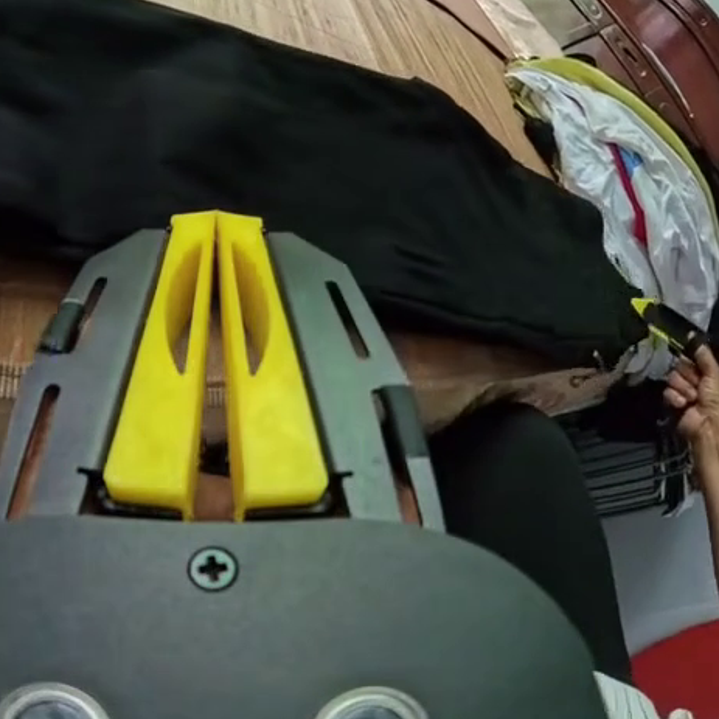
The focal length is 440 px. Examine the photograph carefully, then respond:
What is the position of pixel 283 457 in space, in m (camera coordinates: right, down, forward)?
(-0.012, 0.016, 0.074)

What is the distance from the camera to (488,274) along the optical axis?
17.01 inches

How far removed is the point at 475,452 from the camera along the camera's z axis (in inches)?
18.42

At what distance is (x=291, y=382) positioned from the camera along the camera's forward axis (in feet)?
0.270

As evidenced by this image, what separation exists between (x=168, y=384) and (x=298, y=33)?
0.488m

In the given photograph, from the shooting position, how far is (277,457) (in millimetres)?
73

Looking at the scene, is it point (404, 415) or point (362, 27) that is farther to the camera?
point (362, 27)

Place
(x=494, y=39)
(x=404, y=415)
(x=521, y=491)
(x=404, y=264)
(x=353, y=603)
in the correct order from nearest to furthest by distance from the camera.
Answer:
(x=353, y=603) → (x=404, y=415) → (x=404, y=264) → (x=521, y=491) → (x=494, y=39)

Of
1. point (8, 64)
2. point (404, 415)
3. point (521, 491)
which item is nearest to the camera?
point (404, 415)

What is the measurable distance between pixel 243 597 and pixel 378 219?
0.330 meters

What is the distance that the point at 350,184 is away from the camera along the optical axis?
1.114 ft

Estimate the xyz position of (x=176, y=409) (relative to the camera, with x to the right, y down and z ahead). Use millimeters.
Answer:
(-31, 10, 72)

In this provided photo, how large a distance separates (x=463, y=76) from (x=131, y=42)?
69.4cm

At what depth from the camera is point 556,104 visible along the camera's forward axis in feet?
2.766

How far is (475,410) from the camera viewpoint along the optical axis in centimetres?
48.6

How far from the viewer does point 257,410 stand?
7.8 cm

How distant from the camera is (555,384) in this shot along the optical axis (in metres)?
0.586

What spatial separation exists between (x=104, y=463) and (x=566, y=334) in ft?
1.692

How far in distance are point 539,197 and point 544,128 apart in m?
0.370

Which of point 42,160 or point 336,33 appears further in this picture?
point 336,33

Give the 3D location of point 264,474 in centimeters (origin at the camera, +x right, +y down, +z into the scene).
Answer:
(-1.4, 1.9, 7.1)

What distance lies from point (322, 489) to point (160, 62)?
0.306m

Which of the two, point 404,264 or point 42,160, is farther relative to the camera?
point 404,264
